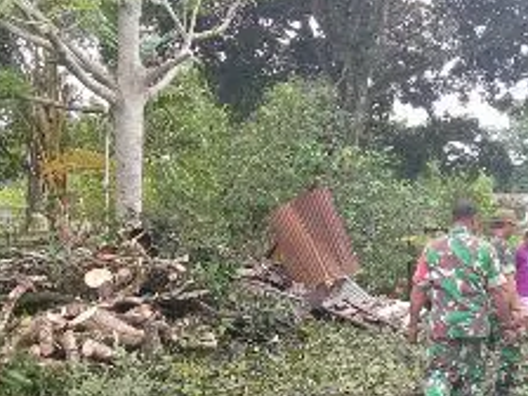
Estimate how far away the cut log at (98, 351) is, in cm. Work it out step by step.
Endpoints: (80, 348), (117, 357)
Actual size ≈ 39.7 cm
Apparent size = √((117 - 80)² + (357 - 348)²) = 38 px
Focal length ≈ 950 px
Distance = focal length · actual size / apparent size = 950 · 39.7 / 38 = 992.5 cm
